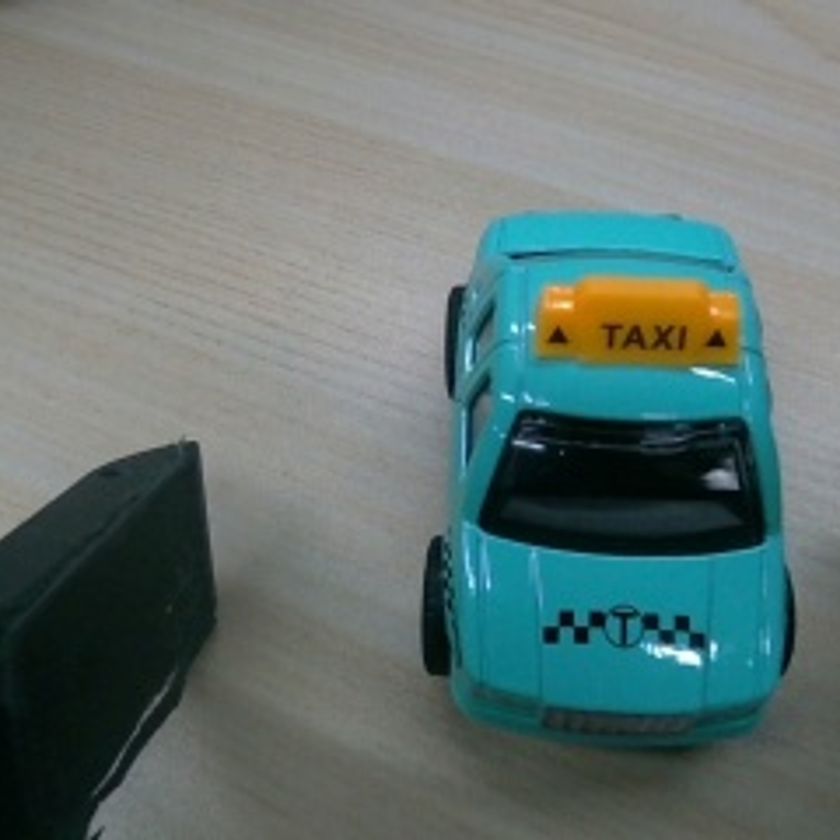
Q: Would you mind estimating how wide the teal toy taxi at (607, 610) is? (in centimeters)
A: Best guess: 3.3cm.
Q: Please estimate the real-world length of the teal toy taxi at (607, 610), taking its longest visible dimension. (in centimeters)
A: I make the teal toy taxi at (607, 610) about 5.9cm.
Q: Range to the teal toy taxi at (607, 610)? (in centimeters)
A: Around 7.5cm.
